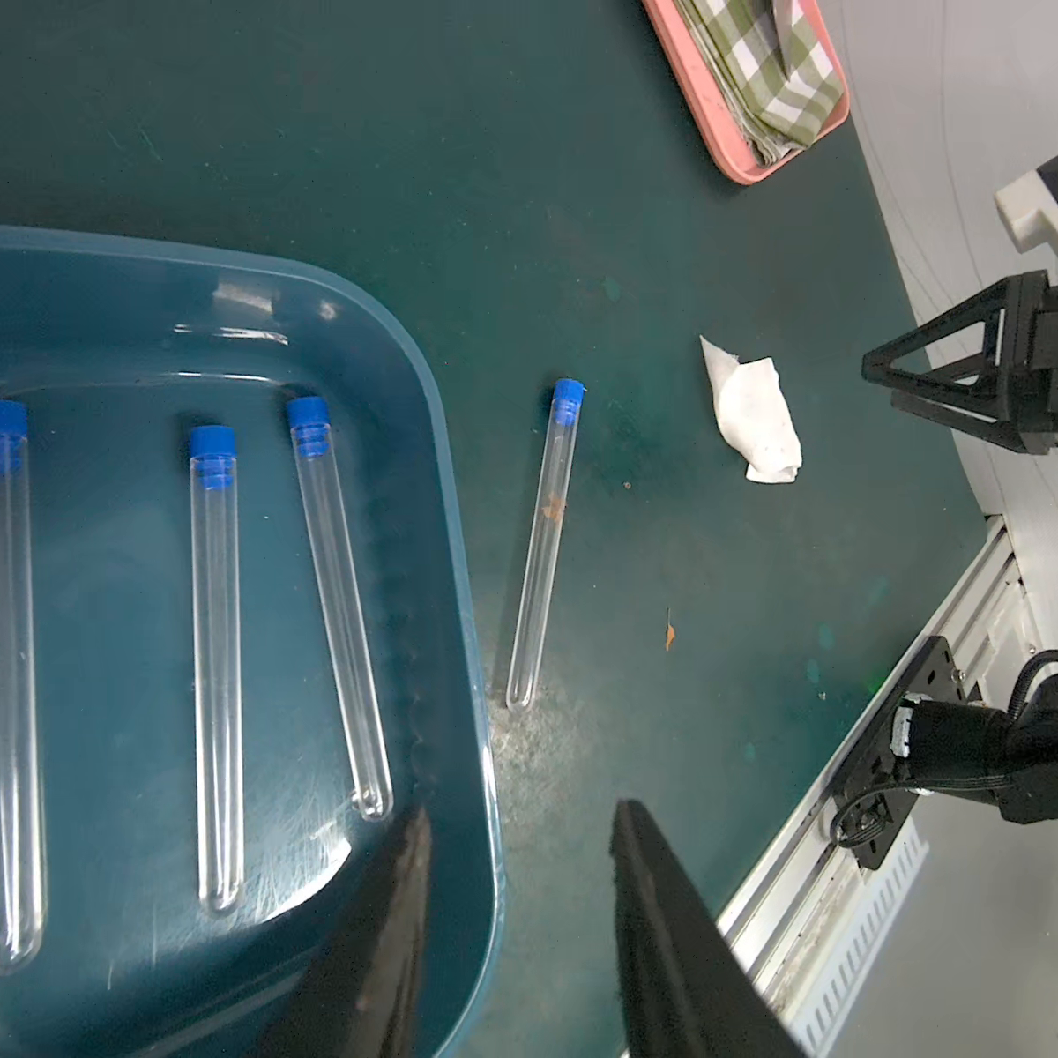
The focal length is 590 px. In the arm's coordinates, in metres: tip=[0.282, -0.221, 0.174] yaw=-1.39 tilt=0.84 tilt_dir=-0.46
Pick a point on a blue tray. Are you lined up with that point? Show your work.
Blue tray: pixel (145, 339)
Spot straight below the gripper: (291, 715)
Gap right in the image ~ -0.059 m
Gap up in the image ~ 0.123 m
Image right, in the arm's axes = (cos(yaw), sin(yaw)) = (cos(-1.39), sin(-1.39)) = (0.180, -0.984)
Image up, in the arm's axes = (-sin(yaw), cos(yaw)) = (0.984, 0.180)
Move = gap right * image right + gap up * image up = -0.059 * (0.180, -0.984) + 0.123 * (0.984, 0.180) = (0.110, 0.080) m
Target = tip + move = (0.282, -0.221) + (0.110, 0.080) = (0.392, -0.141) m
Length of the move = sqrt(0.110**2 + 0.080**2) = 0.136 m
Lined up (within 0.02 m)? 0.136 >= 0.02, so no
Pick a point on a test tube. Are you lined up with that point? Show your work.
Test tube: pixel (568, 391)
Spot straight below the gripper: (291, 715)
Gap right in the image ~ 0.127 m
Gap up in the image ~ 0.144 m
Image right, in the arm's axes = (cos(yaw), sin(yaw)) = (cos(-1.39), sin(-1.39)) = (0.180, -0.984)
Image up, in the arm's axes = (-sin(yaw), cos(yaw)) = (0.984, 0.180)
Move = gap right * image right + gap up * image up = 0.127 * (0.180, -0.984) + 0.144 * (0.984, 0.180) = (0.165, -0.099) m
Target = tip + move = (0.282, -0.221) + (0.165, -0.099) = (0.447, -0.320) m
Length of the move = sqrt(0.165**2 + (-0.099)**2) = 0.192 m
Lined up (within 0.02 m)? 0.192 >= 0.02, so no
